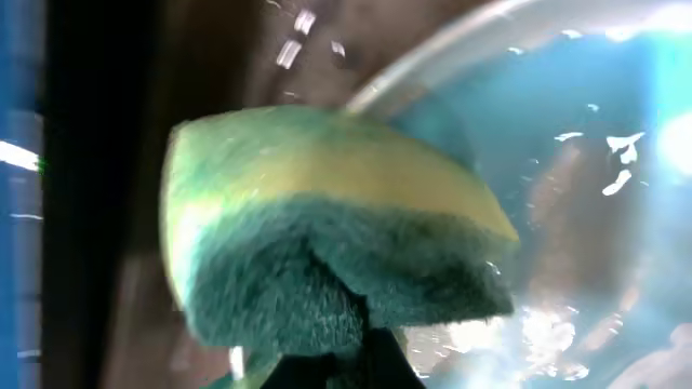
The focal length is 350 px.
### Work out how far point (301,364) is from the camera's viewpoint. (in centimeters)
Approximately 6.2 cm.

### Locate the green sponge with one point. Write "skip" for anything that's not in the picture.
(325,228)

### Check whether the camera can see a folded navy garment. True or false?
False.

### Say the depth of point (561,284). (in centimeters)
Approximately 10.2 cm.

